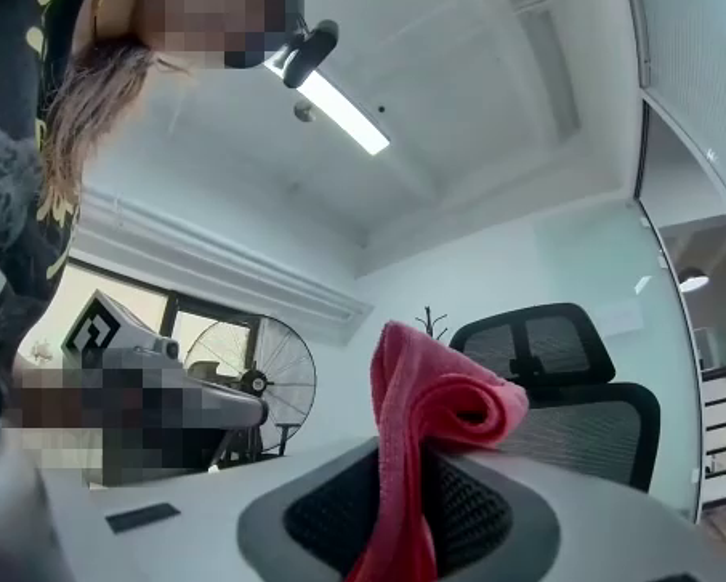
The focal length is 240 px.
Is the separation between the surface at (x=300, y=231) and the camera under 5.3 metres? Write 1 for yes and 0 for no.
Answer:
1
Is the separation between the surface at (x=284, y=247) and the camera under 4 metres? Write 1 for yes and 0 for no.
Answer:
1
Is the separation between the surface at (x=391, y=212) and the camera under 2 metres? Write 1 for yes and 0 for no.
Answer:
0
